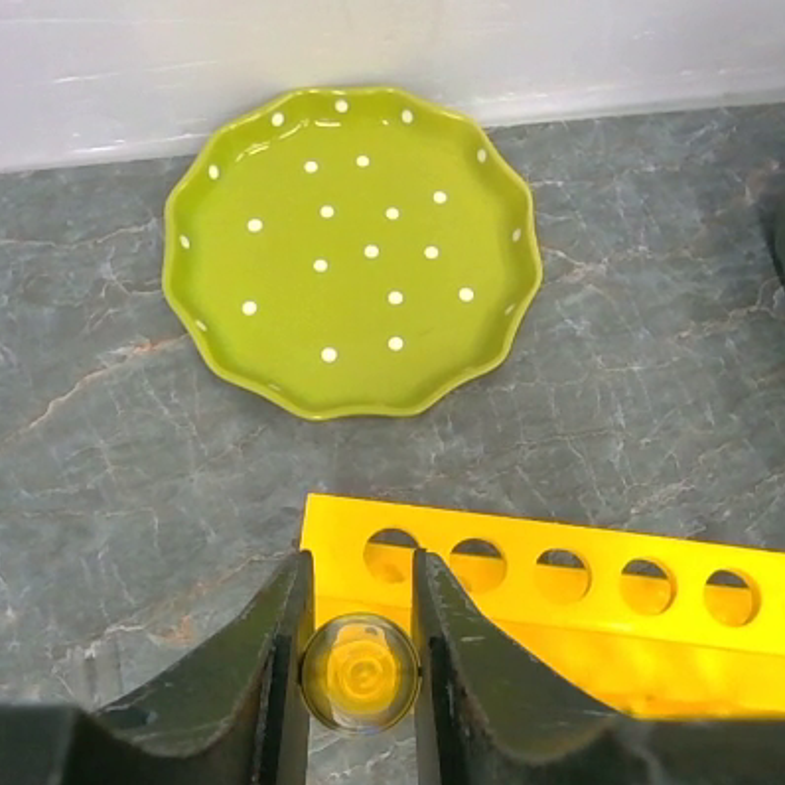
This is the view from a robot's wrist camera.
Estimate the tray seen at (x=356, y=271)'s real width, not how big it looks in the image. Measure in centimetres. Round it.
19 cm
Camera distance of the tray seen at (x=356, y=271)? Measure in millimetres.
409 mm
